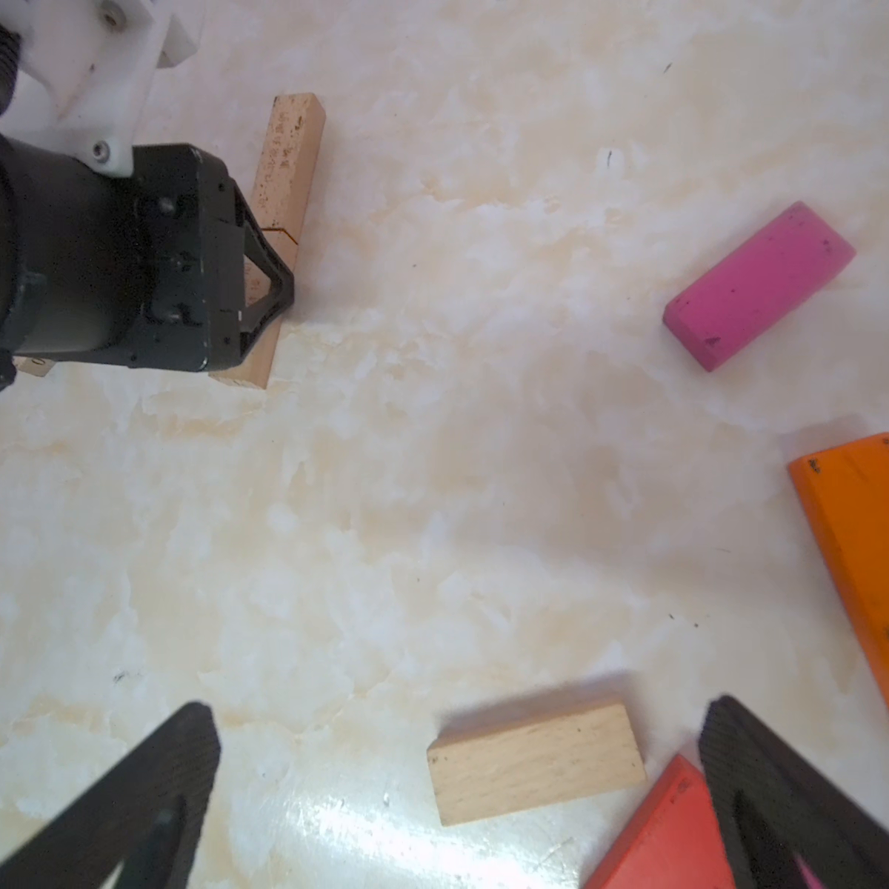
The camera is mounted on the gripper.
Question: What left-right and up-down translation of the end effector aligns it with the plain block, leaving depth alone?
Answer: 0.030 m to the right, 0.087 m down

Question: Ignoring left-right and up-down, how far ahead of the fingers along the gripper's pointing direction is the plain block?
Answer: 0.051 m

